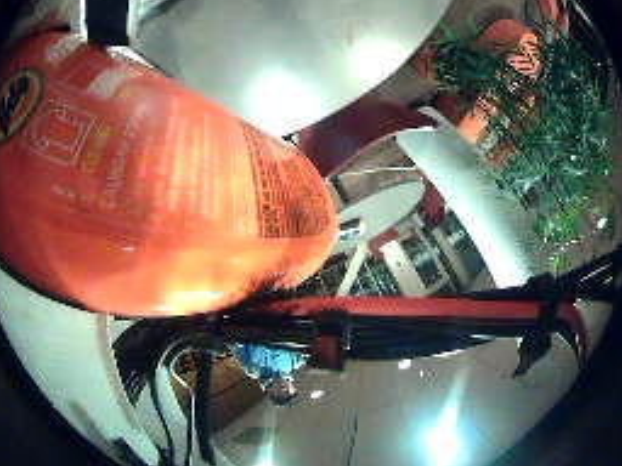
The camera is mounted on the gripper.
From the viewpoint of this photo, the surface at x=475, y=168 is 1.015m away.
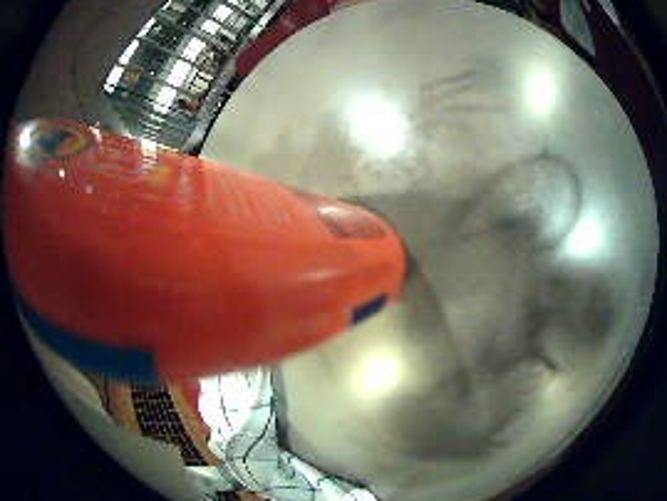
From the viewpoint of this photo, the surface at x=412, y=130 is 0.093m away.
